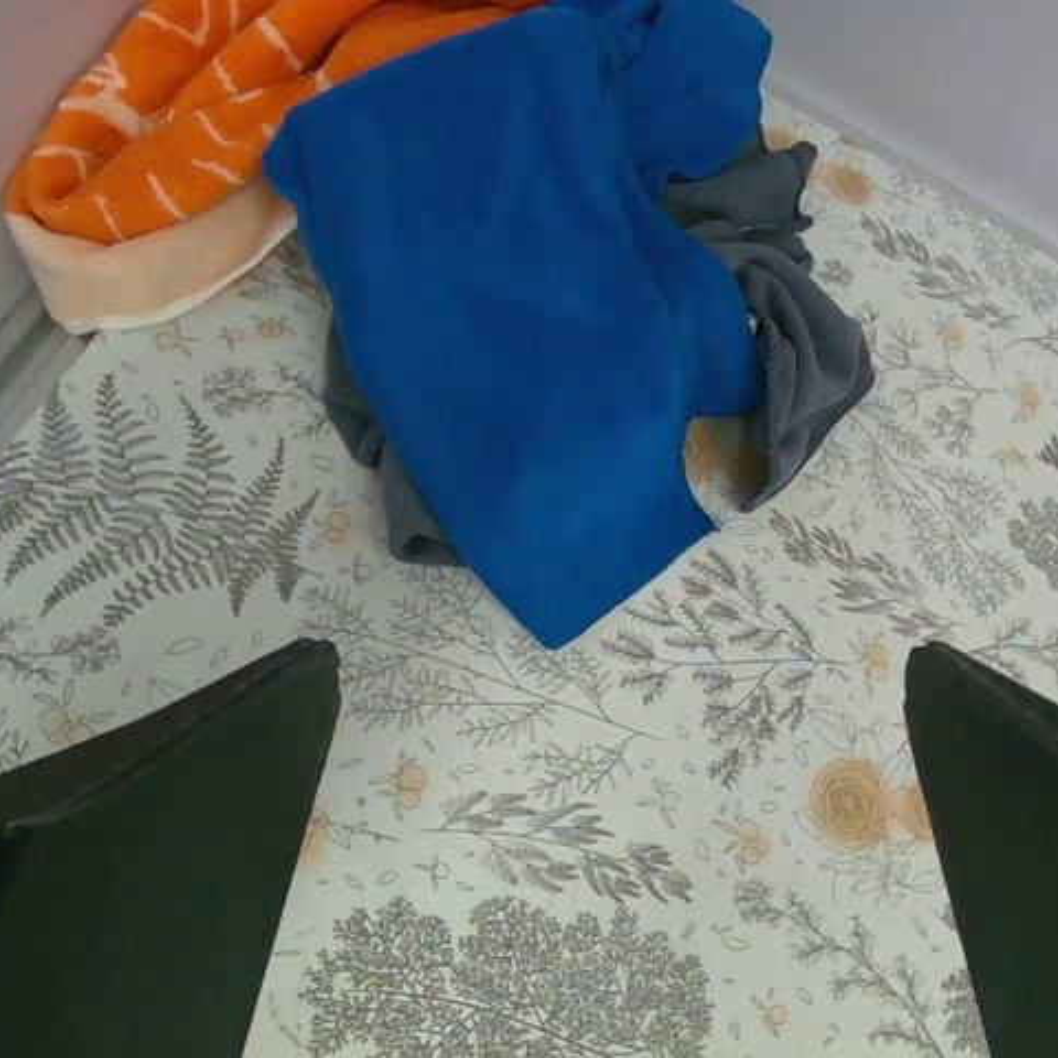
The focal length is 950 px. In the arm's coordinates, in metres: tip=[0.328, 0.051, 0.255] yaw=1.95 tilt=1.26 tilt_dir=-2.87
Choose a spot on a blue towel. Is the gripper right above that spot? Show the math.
Blue towel: at (545, 320)
Spot straight below the gripper: (437, 806)
Offset right in the picture ~ 0.022 m
Offset up in the picture ~ 0.187 m
Picture right, in the arm's axes = (cos(yaw), sin(yaw)) = (cos(1.95), sin(1.95)) = (-0.370, 0.929)
Picture up, in the arm's axes = (-sin(yaw), cos(yaw)) = (-0.929, -0.370)
Move = offset right * picture right + offset up * picture up = 0.022 * (-0.370, 0.929) + 0.187 * (-0.929, -0.370) = (-0.182, -0.049) m
Target = tip + move = (0.328, 0.051) + (-0.182, -0.049) = (0.146, 0.002) m
Length of the move = sqrt((-0.182)**2 + (-0.049)**2) = 0.188 m
Lined up (within 0.02 m)? 0.188 >= 0.02, so no
